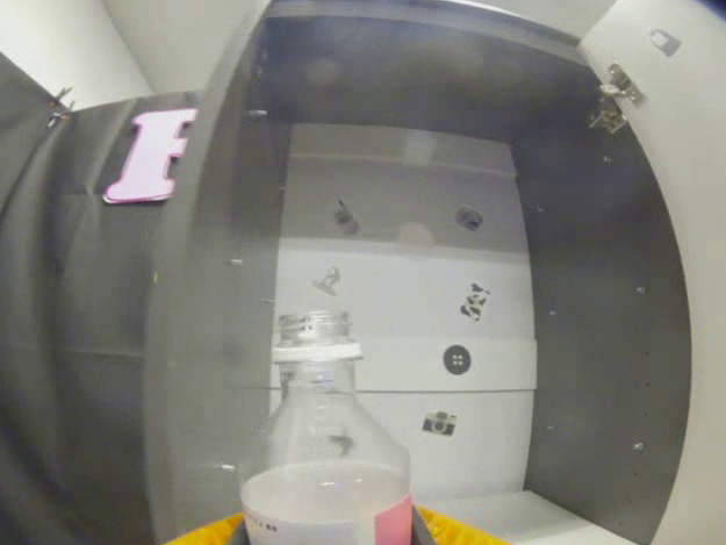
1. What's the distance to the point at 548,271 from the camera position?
48.4 cm.
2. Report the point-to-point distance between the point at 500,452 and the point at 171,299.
48.0 cm.
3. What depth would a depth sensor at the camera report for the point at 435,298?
51.0 cm.
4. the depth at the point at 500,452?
43.8 cm.
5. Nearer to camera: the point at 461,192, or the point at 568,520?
The point at 568,520.
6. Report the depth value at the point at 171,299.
16.3 cm.
